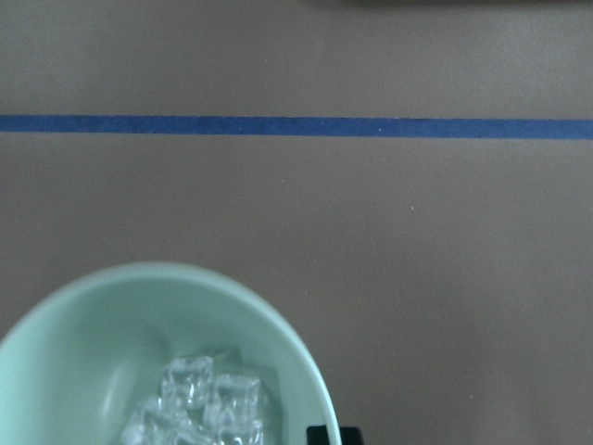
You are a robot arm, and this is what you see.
In the comparison between the point at column 35, row 105 and the bowl @ column 94, row 334, the closer to the camera is the bowl @ column 94, row 334.
In the comparison between the ice @ column 200, row 403 and the point at column 119, row 125, the closer to the camera is the ice @ column 200, row 403.
In the comparison between the point at column 239, row 20 and the point at column 52, row 302, the closer to the camera is the point at column 52, row 302.
By my estimate, the point at column 117, row 372 is 18.5 centimetres from the camera.
The picture puts the point at column 351, row 178 at a depth of 20.7 centimetres.
In camera coordinates, the point at column 444, row 146 has a depth of 20.5 centimetres.
The ice @ column 200, row 403 lies at a distance from the bowl @ column 94, row 334 of about 5.3 centimetres.
